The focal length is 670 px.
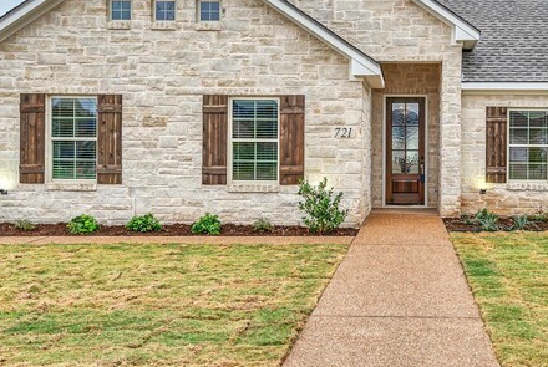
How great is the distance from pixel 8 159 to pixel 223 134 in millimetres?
4202

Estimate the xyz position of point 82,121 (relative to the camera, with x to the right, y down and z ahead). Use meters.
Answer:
(-3.64, -1.24, 13.65)

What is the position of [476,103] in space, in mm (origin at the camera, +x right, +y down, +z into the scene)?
(4418, -1733, 14199)

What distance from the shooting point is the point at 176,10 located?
43.2ft

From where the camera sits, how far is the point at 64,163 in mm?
13787

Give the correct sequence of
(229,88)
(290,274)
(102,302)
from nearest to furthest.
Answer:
(102,302) < (290,274) < (229,88)

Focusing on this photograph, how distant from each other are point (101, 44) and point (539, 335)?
1036 centimetres

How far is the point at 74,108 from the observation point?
44.8ft

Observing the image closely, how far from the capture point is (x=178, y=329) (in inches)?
244

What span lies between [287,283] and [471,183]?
7449mm

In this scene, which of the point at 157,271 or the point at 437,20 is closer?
the point at 157,271

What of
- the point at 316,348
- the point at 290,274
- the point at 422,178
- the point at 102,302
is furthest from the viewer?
the point at 422,178

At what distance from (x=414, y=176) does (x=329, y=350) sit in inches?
439

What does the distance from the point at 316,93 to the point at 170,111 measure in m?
2.85

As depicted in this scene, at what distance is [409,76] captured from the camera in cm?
1554

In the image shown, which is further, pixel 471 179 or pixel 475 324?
pixel 471 179

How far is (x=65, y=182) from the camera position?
1369 cm

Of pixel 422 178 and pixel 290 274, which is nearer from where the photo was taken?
pixel 290 274

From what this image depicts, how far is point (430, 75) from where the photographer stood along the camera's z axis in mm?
15412

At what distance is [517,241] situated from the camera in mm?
11302

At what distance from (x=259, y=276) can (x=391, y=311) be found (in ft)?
7.60

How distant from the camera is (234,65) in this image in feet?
42.7

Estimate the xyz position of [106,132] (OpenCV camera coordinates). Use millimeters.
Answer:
(-3152, -1011, 13457)
